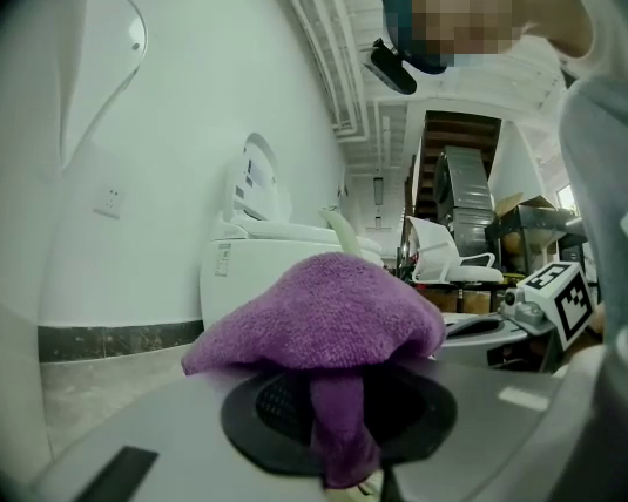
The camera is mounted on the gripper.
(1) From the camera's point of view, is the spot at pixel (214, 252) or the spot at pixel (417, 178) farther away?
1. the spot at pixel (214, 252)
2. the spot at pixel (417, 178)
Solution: 2
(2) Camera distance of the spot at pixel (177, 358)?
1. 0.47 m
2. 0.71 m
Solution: 1
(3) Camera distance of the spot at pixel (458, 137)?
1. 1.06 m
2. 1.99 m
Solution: 2
